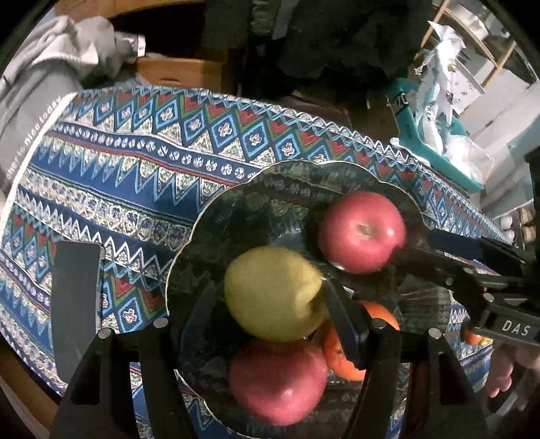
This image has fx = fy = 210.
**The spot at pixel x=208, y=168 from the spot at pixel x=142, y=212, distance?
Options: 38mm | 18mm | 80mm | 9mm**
80mm

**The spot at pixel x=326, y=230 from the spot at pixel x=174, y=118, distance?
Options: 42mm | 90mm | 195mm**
195mm

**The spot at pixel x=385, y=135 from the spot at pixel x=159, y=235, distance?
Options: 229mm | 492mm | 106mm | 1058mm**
492mm

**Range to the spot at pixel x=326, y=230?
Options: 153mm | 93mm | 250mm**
153mm

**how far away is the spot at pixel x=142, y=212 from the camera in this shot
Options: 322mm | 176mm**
176mm

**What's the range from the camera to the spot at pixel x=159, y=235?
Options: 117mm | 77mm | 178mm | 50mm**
178mm

